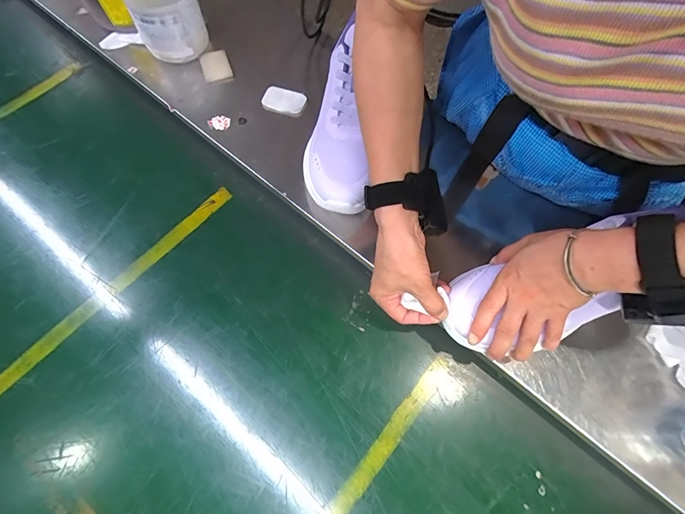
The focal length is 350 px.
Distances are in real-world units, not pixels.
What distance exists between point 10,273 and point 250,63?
1.387 ft

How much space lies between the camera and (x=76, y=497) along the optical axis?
0.338 metres

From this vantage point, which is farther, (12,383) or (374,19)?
(12,383)

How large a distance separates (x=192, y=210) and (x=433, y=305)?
33.3 cm

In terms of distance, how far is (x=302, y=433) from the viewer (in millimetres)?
370

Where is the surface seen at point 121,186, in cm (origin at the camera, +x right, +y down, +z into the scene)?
(-30.3, -9.7, 47.8)

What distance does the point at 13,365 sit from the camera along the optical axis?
0.384 meters

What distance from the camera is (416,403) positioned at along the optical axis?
38.4 centimetres

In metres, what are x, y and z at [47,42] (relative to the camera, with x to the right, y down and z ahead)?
(-0.490, -0.356, 0.579)

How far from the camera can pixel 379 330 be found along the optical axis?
41.2 cm

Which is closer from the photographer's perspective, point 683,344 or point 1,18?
point 683,344

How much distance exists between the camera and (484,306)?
34.1 centimetres

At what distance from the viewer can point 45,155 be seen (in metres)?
0.483

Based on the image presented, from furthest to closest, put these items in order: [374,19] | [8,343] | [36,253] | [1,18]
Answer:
1. [1,18]
2. [36,253]
3. [8,343]
4. [374,19]

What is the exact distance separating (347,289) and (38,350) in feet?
1.167

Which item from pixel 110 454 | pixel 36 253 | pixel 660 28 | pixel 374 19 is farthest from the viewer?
pixel 36 253

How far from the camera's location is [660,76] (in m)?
0.187

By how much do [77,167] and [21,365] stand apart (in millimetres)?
263

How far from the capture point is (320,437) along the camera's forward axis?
0.369 meters

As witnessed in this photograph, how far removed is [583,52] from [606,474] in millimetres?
400

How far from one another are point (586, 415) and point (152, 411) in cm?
46.0

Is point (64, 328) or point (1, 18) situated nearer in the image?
point (64, 328)

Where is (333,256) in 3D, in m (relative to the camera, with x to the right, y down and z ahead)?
(-0.012, -0.001, 0.451)
